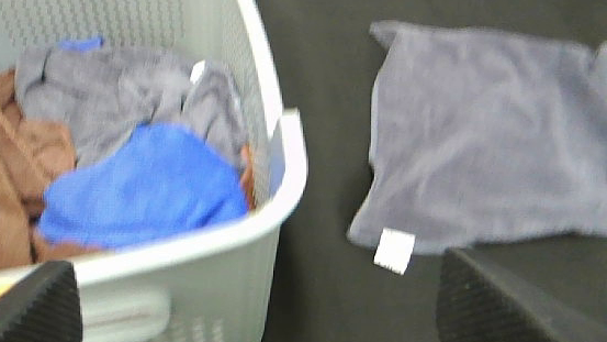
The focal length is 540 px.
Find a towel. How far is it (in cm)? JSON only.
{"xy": [103, 91], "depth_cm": 47.3}
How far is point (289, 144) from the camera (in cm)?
26.0
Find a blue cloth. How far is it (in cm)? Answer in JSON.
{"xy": [166, 185], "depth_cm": 40.1}
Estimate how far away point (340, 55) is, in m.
0.62
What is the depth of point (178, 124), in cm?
45.6
